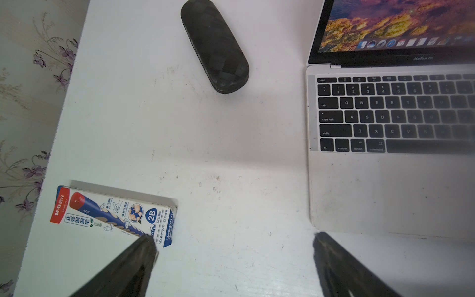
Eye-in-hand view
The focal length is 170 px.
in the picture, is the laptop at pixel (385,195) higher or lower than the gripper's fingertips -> higher
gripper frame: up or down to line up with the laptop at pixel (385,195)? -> down
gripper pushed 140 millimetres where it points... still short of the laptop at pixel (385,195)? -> no
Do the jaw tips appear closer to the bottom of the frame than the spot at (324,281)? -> no
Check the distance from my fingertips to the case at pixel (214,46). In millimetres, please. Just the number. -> 237
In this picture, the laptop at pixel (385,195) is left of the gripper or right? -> right
